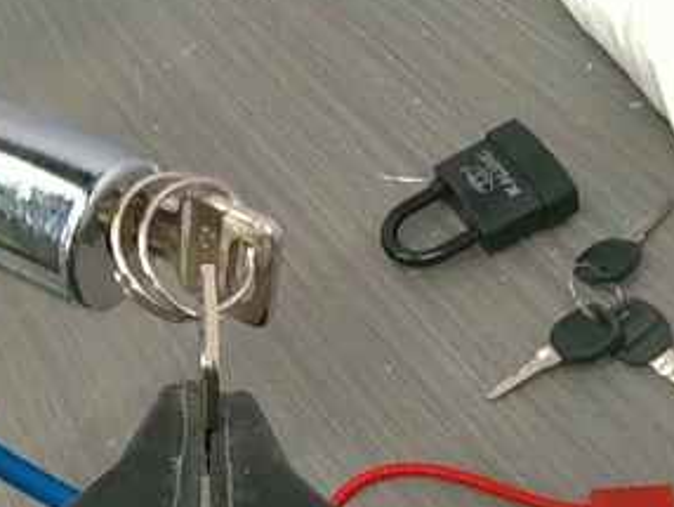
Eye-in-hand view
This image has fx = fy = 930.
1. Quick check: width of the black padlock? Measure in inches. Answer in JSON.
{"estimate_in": 2.0}
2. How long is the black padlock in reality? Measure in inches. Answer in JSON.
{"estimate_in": 3.4}
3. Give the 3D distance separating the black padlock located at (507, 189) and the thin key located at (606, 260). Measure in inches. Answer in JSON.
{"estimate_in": 2.2}
